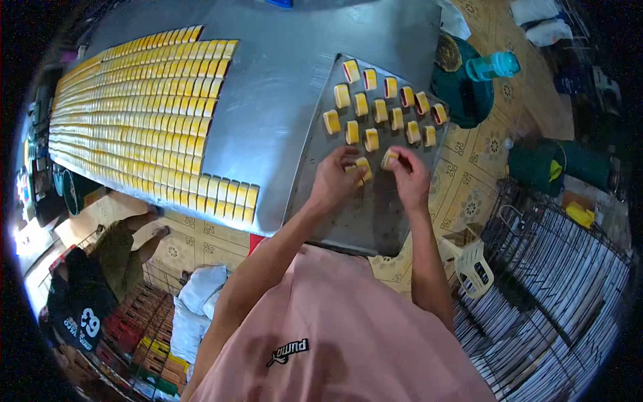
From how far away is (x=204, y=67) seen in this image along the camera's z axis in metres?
0.341

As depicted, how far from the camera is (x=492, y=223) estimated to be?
4.648 feet

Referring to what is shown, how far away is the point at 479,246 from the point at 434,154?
1.249 meters

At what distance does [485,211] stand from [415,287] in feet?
5.108

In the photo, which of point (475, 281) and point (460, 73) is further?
point (475, 281)

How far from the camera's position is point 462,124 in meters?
0.738

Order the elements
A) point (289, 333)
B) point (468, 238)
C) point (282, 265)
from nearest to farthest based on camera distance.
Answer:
point (289, 333), point (282, 265), point (468, 238)

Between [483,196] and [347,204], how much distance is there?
1.502 metres

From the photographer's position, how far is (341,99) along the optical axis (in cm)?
38.8

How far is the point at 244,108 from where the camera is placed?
408mm

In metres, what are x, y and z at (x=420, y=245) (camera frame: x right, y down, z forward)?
(0.179, 0.086, 0.372)

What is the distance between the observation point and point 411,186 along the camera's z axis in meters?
0.379

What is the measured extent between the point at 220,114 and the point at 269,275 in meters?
0.373

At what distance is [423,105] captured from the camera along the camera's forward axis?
1.332 feet

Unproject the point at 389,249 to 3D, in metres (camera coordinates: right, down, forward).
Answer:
(0.165, 0.132, 0.539)

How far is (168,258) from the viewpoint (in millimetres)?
1377

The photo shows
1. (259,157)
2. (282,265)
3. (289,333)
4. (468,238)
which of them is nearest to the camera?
(289,333)

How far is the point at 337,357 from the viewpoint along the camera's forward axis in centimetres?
18.6

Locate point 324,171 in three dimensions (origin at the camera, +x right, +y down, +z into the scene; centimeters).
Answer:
(-0.9, -5.6, 37.8)

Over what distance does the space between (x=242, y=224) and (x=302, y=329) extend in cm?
33.1

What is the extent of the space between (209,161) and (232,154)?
0.224 ft

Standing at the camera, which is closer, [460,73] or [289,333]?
[289,333]
